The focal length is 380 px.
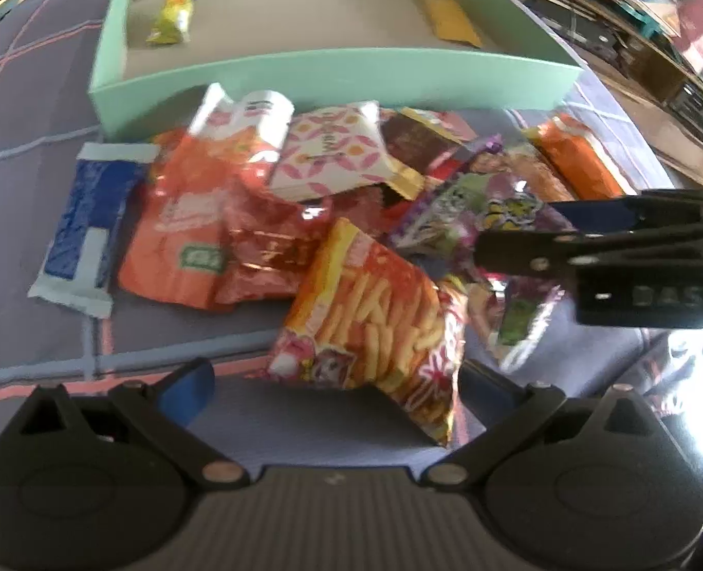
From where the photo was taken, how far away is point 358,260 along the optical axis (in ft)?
0.492

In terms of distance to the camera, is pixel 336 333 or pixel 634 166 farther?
pixel 634 166

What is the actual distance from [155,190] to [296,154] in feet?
0.247

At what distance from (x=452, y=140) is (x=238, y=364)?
184mm

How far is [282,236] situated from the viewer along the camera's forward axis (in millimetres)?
167

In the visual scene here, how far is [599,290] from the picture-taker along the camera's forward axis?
99 mm

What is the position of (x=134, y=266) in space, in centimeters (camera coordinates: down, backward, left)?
(-0.8, -16.0, 10.2)

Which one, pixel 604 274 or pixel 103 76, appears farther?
pixel 103 76

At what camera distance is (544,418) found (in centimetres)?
7.7

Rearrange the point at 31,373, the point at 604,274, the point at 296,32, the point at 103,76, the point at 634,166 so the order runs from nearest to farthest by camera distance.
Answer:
the point at 604,274 → the point at 31,373 → the point at 103,76 → the point at 296,32 → the point at 634,166

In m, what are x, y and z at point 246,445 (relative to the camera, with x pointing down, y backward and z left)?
(0.070, -0.152, 0.045)

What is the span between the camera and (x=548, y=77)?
10.27 inches

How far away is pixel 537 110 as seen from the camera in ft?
0.990

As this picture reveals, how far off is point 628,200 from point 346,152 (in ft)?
0.514

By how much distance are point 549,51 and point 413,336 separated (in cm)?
33.4

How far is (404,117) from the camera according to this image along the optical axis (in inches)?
8.97

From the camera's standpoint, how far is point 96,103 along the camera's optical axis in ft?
0.505

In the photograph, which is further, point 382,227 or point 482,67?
point 482,67

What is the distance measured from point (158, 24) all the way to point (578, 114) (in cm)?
40.6

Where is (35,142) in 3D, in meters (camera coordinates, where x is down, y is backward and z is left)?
(-0.100, -0.189, 0.225)

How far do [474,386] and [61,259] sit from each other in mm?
196

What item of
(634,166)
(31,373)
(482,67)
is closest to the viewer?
(31,373)

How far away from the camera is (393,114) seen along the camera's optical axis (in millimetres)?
228
